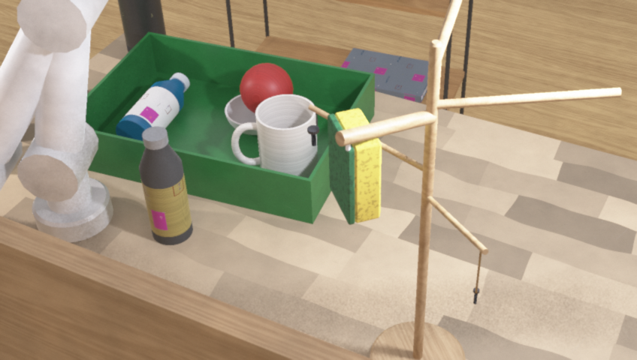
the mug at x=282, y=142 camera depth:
1.22 m
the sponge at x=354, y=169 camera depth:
0.79 m
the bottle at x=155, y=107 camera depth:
1.34 m
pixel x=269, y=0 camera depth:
3.51 m
